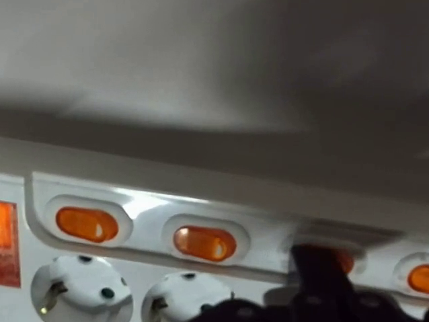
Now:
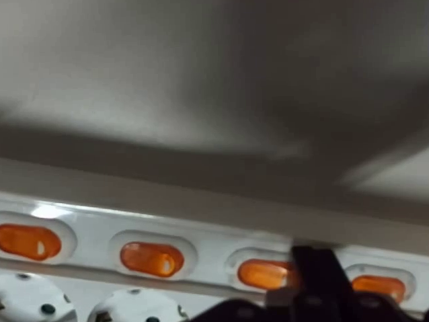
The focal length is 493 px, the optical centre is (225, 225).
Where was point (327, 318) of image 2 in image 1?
on the gripper
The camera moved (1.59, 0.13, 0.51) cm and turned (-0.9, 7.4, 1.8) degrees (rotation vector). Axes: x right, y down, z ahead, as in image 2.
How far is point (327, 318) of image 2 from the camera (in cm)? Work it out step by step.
Match in image 1: it moves with the camera, so can't triangulate
Depth ~ 11.6 cm
